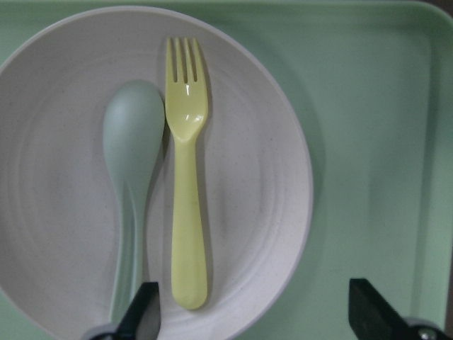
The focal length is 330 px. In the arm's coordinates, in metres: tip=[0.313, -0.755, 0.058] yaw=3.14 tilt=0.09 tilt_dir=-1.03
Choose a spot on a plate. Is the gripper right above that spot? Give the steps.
Plate: pixel (60, 79)
Spot straight below the gripper: (251, 264)
Error right in the picture ≈ -0.109 m
Error up in the picture ≈ 0.114 m
Picture right, in the arm's axes = (cos(yaw), sin(yaw)) = (cos(3.14), sin(3.14)) = (-1.000, 0.002)
Picture up, in the arm's axes = (-sin(yaw), cos(yaw)) = (-0.002, -1.000)
Move = error right × picture right + error up × picture up = -0.109 × (-1.000, 0.002) + 0.114 × (-0.002, -1.000) = (0.109, -0.114) m
Target = tip + move = (0.313, -0.755) + (0.109, -0.114) = (0.422, -0.869) m
Length of the move = √(0.109² + (-0.114)²) = 0.158 m
Lined up (within 0.02 m)? 0.158 ≥ 0.02, so no
